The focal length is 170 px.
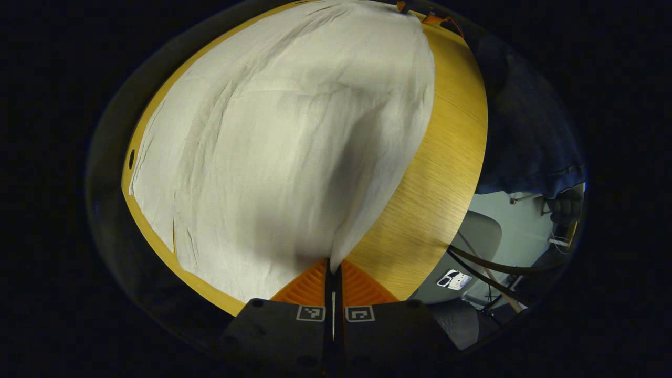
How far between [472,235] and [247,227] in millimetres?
550

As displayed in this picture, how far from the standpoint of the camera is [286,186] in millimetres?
131

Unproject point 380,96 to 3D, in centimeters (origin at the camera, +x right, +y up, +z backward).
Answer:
(3.9, 9.4, -12.0)

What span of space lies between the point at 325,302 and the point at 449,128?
17.9cm

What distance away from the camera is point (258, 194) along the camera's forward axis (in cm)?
13.4

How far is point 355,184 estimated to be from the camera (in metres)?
0.13

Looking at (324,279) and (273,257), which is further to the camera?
(273,257)

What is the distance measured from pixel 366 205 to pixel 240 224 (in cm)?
11.8

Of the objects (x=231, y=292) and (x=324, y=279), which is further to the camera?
(x=231, y=292)

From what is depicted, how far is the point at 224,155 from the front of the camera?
13.3cm

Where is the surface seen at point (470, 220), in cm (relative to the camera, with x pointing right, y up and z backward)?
(38.4, -9.1, -36.2)

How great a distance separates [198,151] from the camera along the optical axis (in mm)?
134

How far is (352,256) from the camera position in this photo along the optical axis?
0.14m

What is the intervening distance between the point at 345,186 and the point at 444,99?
0.14 metres

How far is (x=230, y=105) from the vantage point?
126 mm

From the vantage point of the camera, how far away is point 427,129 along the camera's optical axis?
0.391ft
